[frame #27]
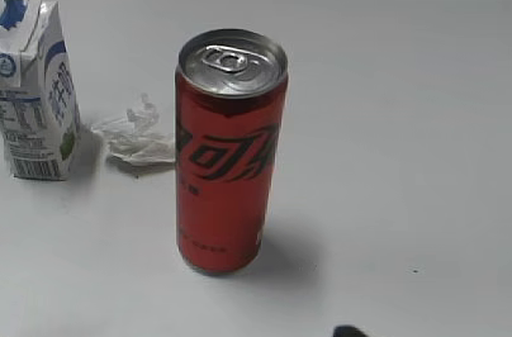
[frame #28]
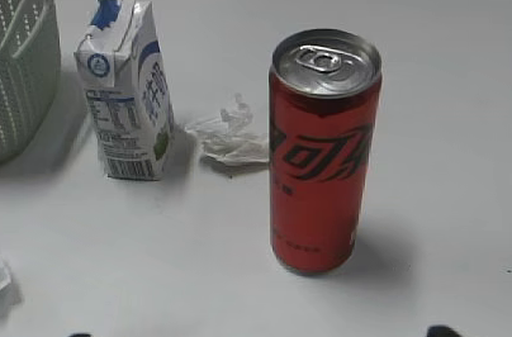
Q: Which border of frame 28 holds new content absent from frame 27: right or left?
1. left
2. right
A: 1.
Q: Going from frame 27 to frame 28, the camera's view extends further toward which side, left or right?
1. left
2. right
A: 1.
